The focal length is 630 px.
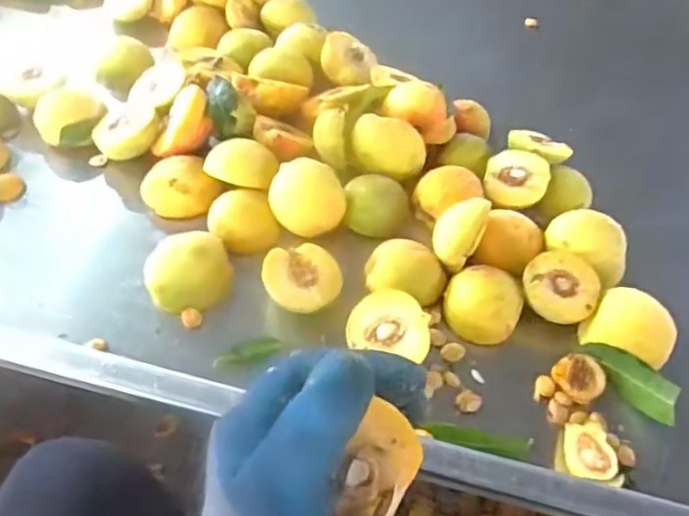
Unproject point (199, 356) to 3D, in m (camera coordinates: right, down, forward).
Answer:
(-0.106, 0.072, 0.463)

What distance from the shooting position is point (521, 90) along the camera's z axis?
2.087 ft

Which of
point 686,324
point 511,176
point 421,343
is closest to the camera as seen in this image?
point 421,343

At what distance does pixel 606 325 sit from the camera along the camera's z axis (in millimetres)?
458

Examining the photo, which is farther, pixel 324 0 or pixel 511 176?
pixel 324 0

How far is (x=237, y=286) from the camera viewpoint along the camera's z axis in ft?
1.614

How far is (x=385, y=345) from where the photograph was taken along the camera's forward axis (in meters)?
0.433

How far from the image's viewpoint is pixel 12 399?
0.875 metres

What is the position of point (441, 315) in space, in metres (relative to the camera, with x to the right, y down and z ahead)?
(0.072, 0.043, 0.470)

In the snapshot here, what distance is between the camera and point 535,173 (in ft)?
1.755

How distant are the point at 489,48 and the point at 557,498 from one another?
1.651 feet

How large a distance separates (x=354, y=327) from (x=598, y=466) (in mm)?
179

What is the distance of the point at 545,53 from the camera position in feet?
2.204

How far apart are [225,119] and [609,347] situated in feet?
1.158

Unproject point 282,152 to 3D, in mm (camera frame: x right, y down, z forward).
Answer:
(-53, -90, 542)

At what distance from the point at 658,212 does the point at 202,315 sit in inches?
15.33

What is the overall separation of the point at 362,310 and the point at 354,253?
0.084 m

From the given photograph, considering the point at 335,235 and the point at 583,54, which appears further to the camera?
the point at 583,54

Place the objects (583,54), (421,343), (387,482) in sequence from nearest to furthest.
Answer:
1. (387,482)
2. (421,343)
3. (583,54)

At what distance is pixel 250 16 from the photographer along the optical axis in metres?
0.685

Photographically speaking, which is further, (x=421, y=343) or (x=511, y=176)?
(x=511, y=176)

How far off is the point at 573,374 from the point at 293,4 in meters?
0.484

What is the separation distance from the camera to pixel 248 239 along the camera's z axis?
0.512 meters
